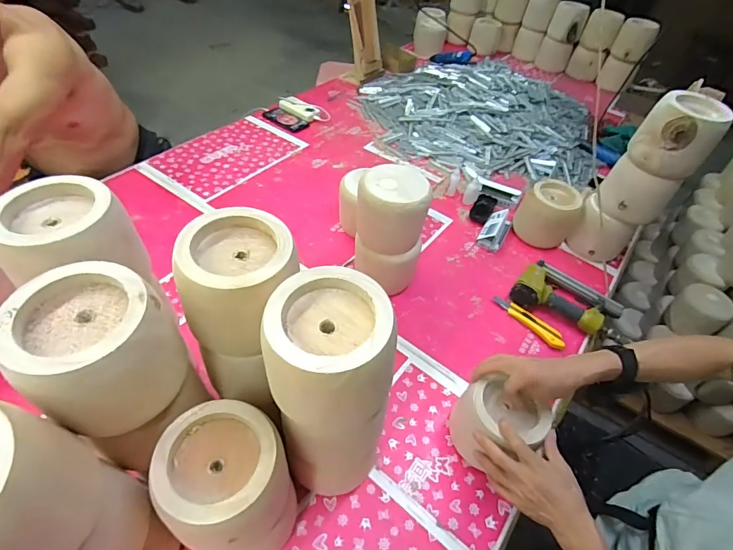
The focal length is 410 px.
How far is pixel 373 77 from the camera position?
5.433 feet

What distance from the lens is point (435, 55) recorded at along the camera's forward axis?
5.831 ft

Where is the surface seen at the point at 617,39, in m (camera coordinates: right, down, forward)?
(1.007, -0.946, 1.638)

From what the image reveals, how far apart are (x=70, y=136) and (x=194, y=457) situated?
3.294 feet

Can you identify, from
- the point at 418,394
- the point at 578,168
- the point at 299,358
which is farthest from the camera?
the point at 578,168

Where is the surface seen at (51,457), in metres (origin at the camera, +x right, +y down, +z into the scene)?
(-0.244, 0.141, 0.315)

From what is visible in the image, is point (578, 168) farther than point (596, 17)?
No

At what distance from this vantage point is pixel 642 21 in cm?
152.8

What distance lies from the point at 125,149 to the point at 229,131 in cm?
30.7

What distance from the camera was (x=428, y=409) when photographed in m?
0.742

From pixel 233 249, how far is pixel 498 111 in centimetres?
117.9

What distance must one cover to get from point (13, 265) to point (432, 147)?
3.650 ft

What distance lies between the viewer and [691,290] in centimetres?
121.3

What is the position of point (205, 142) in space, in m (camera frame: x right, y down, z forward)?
(-0.499, -0.411, 1.266)

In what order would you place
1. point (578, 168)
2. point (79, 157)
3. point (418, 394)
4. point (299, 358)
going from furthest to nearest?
point (578, 168)
point (79, 157)
point (418, 394)
point (299, 358)

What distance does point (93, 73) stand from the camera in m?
1.002

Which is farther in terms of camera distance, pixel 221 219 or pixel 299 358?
pixel 221 219

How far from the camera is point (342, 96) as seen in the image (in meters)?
1.530

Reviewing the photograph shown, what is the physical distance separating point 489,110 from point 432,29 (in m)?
0.663

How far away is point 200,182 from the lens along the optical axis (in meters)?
1.129

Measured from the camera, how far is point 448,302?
917 mm

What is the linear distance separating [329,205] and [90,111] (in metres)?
0.645

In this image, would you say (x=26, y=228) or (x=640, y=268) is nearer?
(x=26, y=228)
